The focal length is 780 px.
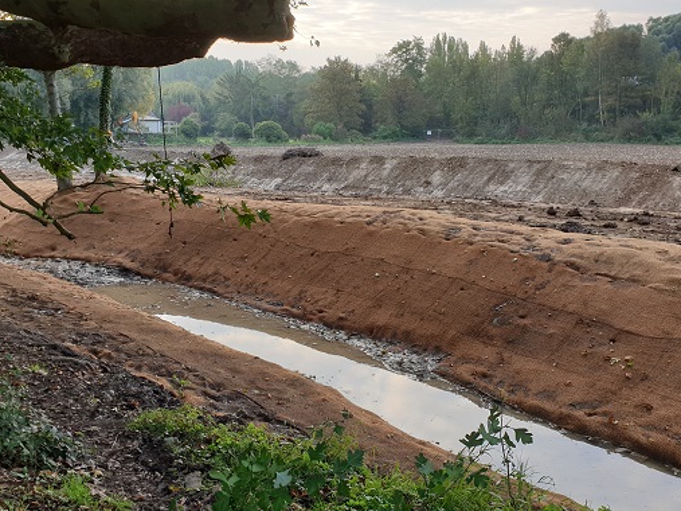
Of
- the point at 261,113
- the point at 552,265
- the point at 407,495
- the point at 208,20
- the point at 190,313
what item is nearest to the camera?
the point at 407,495

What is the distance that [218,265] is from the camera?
666 inches

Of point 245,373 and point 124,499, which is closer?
point 124,499

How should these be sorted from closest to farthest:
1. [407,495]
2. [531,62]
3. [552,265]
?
[407,495] → [552,265] → [531,62]

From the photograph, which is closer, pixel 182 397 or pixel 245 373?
pixel 182 397

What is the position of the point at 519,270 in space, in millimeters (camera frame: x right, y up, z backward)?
(2875, -249, -12441)

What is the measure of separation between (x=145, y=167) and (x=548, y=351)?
7.33 m

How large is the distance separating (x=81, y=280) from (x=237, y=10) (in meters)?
12.8

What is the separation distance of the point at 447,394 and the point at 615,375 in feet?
7.17

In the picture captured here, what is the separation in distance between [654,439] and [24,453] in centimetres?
665

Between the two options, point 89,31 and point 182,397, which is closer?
point 89,31

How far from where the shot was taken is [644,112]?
44890mm

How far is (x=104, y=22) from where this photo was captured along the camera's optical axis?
604 centimetres

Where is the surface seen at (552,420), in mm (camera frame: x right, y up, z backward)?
(2617, -2029, -9497)

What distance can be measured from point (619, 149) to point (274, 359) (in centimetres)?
2737

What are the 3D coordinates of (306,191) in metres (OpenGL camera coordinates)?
(-1.21, 2.31, -28.28)

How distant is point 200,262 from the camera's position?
17.3m

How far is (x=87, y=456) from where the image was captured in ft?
19.2

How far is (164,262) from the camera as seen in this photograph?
17.9 metres

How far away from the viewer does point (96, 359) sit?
337 inches

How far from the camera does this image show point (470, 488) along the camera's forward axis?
242 inches

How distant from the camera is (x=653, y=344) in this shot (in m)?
10.0

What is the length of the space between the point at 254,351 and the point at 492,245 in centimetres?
445
